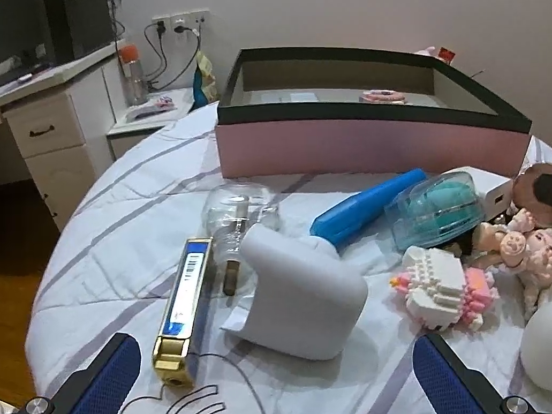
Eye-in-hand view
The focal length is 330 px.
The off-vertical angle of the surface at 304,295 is 30 degrees.
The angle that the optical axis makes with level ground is 37 degrees.
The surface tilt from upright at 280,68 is 17 degrees.
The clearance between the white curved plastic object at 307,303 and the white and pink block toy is 2.9 cm.
